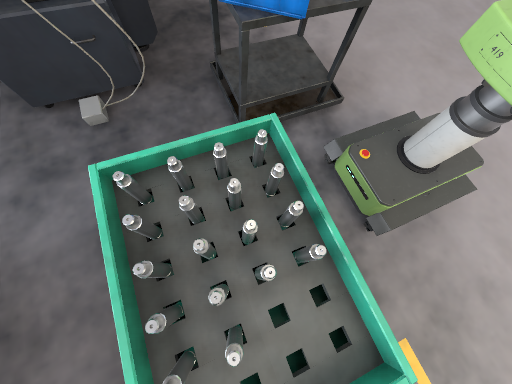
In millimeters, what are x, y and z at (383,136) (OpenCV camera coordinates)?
(596, -259, 1009)

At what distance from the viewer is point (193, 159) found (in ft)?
1.255

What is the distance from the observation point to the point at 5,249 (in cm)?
93.3

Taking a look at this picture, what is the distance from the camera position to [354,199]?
1.049 metres

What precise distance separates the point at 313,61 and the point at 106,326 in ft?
5.256

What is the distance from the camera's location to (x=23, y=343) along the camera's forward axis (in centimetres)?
82.3

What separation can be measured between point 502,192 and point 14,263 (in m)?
2.469

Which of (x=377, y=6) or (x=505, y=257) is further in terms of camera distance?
(x=377, y=6)

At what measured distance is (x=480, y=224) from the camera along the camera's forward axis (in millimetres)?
1149

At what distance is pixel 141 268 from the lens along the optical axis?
0.780 ft

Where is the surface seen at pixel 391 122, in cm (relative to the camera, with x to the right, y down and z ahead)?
(72.4, -37.1, 115.4)

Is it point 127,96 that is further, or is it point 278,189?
point 127,96

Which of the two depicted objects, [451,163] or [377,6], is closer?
[451,163]

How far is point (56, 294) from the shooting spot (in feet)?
2.913

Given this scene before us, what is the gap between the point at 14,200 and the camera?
3.309 ft

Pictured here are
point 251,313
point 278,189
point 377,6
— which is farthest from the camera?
point 377,6

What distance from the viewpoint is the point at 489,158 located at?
131.1 cm

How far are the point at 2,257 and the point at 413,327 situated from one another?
1.799 m

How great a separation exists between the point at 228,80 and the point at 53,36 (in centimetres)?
75.0

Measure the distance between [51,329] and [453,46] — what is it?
298.2cm

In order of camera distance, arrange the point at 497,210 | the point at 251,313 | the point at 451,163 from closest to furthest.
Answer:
the point at 251,313, the point at 451,163, the point at 497,210

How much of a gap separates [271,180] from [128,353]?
10.72 inches

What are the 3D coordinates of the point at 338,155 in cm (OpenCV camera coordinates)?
(41.3, -18.3, 108.0)
